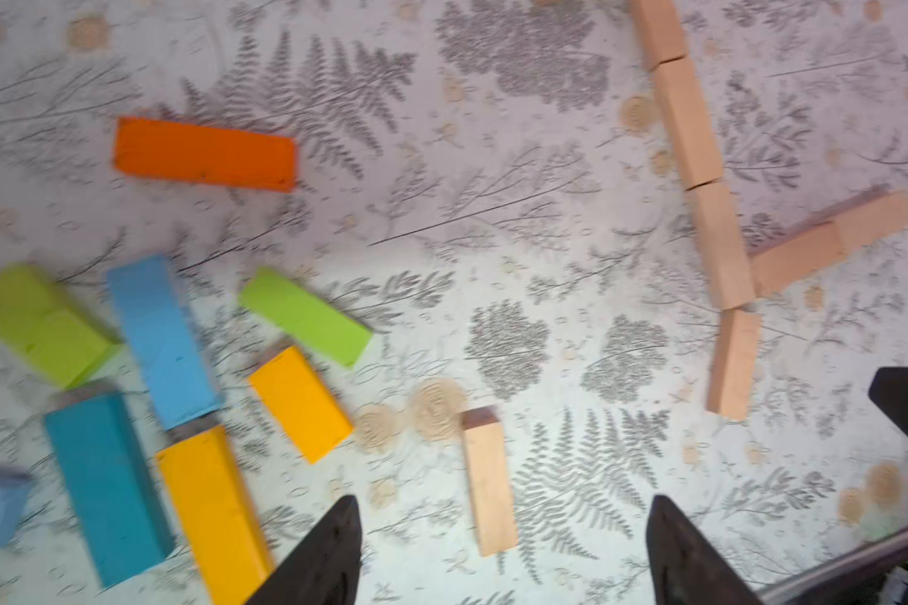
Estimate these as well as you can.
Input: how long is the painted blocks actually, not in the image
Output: 86 millimeters
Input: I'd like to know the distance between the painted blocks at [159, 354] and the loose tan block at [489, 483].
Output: 199 millimeters
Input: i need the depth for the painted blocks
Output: 225 millimeters
